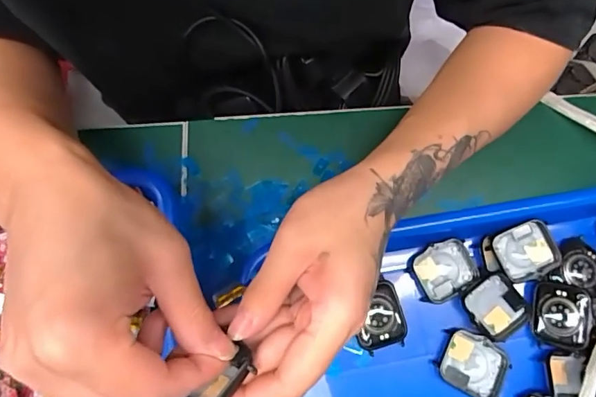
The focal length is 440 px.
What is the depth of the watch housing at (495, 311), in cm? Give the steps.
Endpoints: (477, 284), (515, 331)
Real size ≈ 4.3 cm
Size in pixels = √((515 - 477)² + (331 - 284)²) = 60 px
Depth = focal length · real size / size in pixels = 440 · 4.3 / 60 = 31.5 cm
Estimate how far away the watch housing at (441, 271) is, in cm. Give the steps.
Endpoints: (418, 283), (470, 255)
Real size ≈ 4.4 cm
Size in pixels = √((470 - 418)² + (283 - 255)²) = 59 px
Depth = focal length · real size / size in pixels = 440 · 4.4 / 59 = 32.8 cm
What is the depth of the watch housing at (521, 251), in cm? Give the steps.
Endpoints: (500, 265), (552, 239)
Real size ≈ 4.3 cm
Size in pixels = √((552 - 500)² + (265 - 239)²) = 58 px
Depth = focal length · real size / size in pixels = 440 · 4.3 / 58 = 32.6 cm
